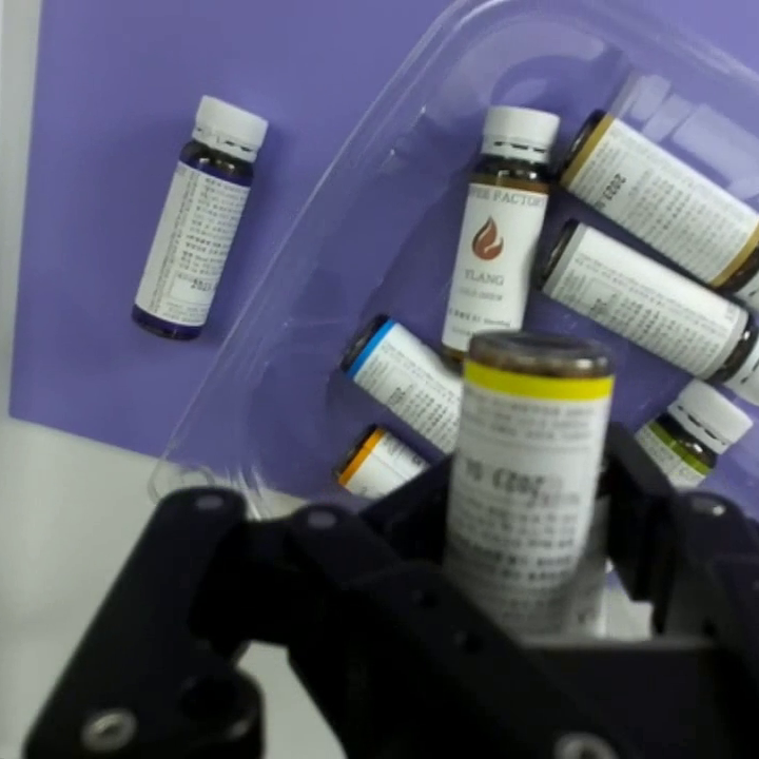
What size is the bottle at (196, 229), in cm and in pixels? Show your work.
Actual size ~ 7.8 cm
Edges: (162, 335), (236, 106)
Apparent size = sqrt((236 - 162)**2 + (335 - 106)**2) = 241 px
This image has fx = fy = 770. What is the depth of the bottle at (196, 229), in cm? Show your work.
Depth = focal length * actual size / apparent size = 770 * 7.8 / 241 = 24.9 cm
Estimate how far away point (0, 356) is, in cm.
30.1
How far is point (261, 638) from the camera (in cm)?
9.4
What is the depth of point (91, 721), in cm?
8.1
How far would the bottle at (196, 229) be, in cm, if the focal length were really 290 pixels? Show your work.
Depth = focal length * actual size / apparent size = 290 * 7.8 / 241 = 9.4 cm
